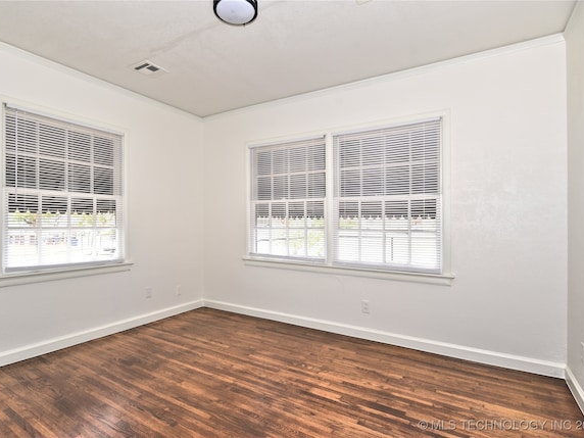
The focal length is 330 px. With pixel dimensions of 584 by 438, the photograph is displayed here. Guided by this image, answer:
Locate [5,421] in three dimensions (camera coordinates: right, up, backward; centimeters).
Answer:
(-181, -128, -201)

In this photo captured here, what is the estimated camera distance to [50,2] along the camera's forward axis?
89.0 inches

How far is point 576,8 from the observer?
2.40 metres

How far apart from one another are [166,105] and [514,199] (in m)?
4.02

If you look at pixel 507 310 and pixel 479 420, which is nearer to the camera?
pixel 479 420

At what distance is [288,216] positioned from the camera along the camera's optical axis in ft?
13.7

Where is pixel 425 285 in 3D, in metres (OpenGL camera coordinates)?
(1.30, -0.65, -3.28)

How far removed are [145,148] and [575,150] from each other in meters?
4.19

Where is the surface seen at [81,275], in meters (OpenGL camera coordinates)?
(-2.20, -0.58, -3.34)

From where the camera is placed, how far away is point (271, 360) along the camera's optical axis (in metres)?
2.97

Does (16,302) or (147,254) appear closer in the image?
(16,302)

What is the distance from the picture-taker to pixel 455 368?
289cm

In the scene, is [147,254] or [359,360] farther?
[147,254]

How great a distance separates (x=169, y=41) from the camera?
2777 mm

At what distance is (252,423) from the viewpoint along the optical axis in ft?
6.71

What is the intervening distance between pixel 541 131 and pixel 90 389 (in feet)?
13.5

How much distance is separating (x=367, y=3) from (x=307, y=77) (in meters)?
1.21

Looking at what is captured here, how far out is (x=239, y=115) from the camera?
449 centimetres

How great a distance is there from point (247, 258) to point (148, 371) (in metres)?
1.93

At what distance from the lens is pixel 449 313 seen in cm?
317

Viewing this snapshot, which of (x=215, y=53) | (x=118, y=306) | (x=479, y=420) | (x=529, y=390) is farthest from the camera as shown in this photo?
(x=118, y=306)

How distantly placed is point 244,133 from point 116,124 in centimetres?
156

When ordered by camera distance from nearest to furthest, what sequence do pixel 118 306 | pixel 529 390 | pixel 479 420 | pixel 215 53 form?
pixel 479 420 < pixel 529 390 < pixel 215 53 < pixel 118 306
